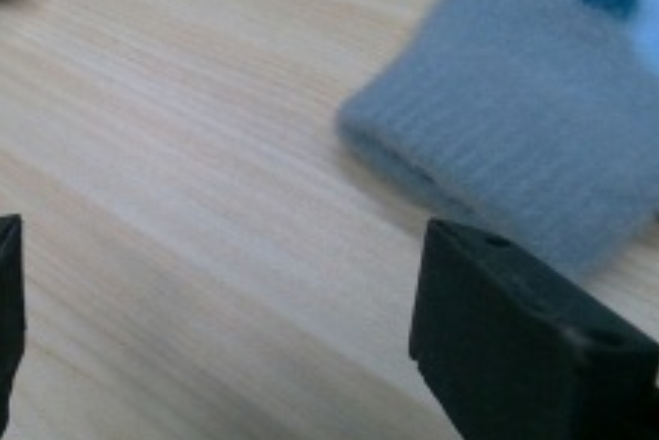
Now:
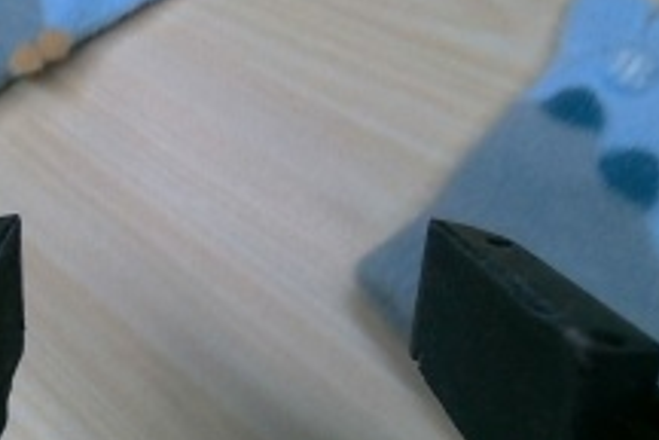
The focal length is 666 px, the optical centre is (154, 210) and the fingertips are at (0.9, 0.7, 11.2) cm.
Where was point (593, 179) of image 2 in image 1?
[567, 1]
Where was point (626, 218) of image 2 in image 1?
[606, 33]
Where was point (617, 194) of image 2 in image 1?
[594, 12]
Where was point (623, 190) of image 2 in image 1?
[599, 8]
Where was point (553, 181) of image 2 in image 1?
[527, 10]
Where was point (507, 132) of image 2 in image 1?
out of view
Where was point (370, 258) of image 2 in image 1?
[351, 101]
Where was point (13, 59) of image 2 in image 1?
out of view
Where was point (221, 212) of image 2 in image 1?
[195, 95]
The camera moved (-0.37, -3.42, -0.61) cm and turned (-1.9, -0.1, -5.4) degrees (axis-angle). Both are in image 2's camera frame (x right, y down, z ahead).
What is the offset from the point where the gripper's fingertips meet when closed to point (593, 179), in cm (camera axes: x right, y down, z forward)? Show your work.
In image 1: (567, 1)
Lens distortion: small
With the camera's turn undone = (567, 1) rotated by (1.9, 0.1, 5.4) degrees = (592, 17)
Parallax in y = 17 − 179 = -162 px
Pixels from centre = 17 − 210 = -193 px
Depth = (focal length × move down − pixels from centre × move ahead) / parallax = (666 × (-3.42) − (-193) × (-0.61)) / (-162) = (-2277.72 − 117.73) / (-162) = -2395.45 / (-162) = 14.8 cm
Right of the camera = (x − centre x) × depth / focal length = (593 − 154) × 14.8 / 666 = 9.8 cm
Down from the camera = (y − centre y) × depth / focal length = (179 − 210) × 14.8 / 666 = -0.7 cm
Offset = (right, down, depth) − fingertips = (9.8, -0.7, 14.8) − (0.9, 0.7, 11.2) = (8.9, -1.4, 3.6) cm
Between the fingers? no
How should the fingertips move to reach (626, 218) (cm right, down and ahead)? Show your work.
In image 1: (606, 33)
Lens distortion: small
With the camera's turn undone = (606, 33) rotated by (1.9, 0.1, 5.4) degrees = (627, 53)
Parallax in y = 53 − 218 = -165 px
Pixels from centre = 53 − 210 = -157 px
Depth = (focal length × move down − pixels from centre × move ahead) / parallax = (666 × (-3.42) − (-157) × (-0.61)) / (-165) = (-2277.72 − 95.77) / (-165) = -2373.49 / (-165) = 14.4 cm
Right of the camera = (x − centre x) × depth / focal length = (626 − 154) × 14.4 / 666 = 10.2 cm
Down from the camera = (y − centre y) × depth / focal length = (218 − 210) × 14.4 / 666 = 0.2 cm
Offset = (right, down, depth) − fingertips = (10.2, 0.2, 14.4) − (0.9, 0.7, 11.2) = (9.3, -0.5, 3.2) cm
Between the fingers? no
